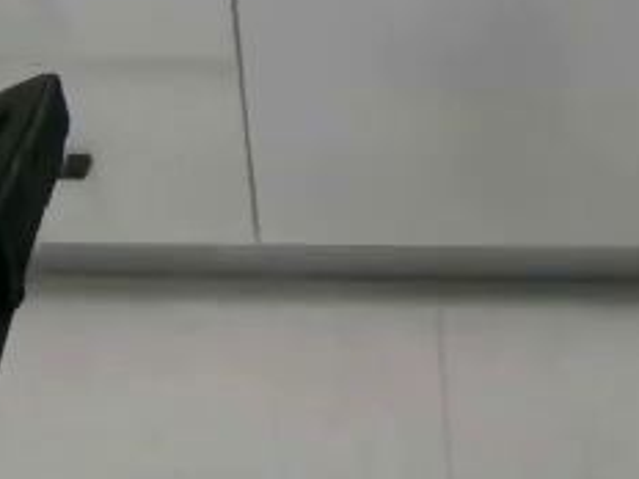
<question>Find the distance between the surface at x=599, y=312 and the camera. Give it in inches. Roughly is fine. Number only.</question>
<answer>34</answer>
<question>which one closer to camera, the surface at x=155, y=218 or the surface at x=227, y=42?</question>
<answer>surface at x=227, y=42</answer>
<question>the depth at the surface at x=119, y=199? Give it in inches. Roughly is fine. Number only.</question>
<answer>31</answer>
